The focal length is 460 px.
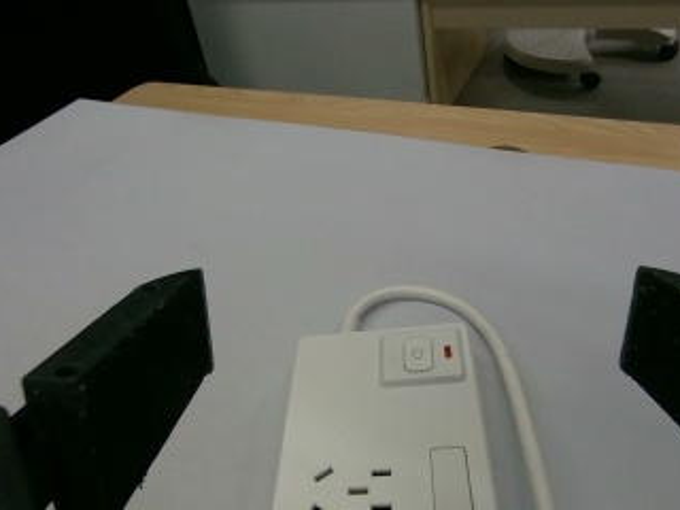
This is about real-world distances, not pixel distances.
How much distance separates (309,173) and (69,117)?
0.377 metres

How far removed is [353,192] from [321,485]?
0.735 feet

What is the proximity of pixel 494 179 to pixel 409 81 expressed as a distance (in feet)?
4.057

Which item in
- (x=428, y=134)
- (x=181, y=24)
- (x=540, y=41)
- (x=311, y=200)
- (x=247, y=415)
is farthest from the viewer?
(x=540, y=41)

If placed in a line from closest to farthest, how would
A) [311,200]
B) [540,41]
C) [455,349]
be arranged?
[455,349] → [311,200] → [540,41]

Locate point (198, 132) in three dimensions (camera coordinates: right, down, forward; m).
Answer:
(-0.144, -0.125, 0.485)

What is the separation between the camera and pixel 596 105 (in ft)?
4.813

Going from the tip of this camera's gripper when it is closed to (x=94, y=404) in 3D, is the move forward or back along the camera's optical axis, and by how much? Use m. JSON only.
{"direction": "back", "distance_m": 0.047}

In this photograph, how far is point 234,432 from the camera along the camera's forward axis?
0.234 m

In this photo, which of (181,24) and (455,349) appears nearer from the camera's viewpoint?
(455,349)

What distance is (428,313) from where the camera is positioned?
0.259 m

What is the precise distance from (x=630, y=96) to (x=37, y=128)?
1.645m

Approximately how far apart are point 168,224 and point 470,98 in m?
1.533

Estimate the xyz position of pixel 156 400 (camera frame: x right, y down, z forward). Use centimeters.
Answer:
(-3.0, 2.4, 7.8)

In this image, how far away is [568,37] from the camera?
1.653 meters

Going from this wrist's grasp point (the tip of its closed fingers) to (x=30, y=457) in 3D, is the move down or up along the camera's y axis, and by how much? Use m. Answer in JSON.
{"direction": "down", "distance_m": 0.018}

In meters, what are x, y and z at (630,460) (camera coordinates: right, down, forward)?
(0.121, 0.086, 0.183)

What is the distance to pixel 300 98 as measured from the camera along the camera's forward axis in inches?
21.35

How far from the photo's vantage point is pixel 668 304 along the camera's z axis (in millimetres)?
80

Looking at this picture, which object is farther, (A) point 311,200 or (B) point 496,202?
(A) point 311,200

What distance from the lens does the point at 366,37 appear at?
1.416 metres

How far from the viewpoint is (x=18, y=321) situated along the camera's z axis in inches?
12.99

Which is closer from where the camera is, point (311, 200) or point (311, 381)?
point (311, 381)

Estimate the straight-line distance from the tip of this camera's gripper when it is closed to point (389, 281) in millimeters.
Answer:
172

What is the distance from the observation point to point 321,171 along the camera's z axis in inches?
15.20

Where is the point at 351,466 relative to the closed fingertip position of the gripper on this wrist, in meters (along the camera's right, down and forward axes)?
(-0.013, 0.078, 0.072)

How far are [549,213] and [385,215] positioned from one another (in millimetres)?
110
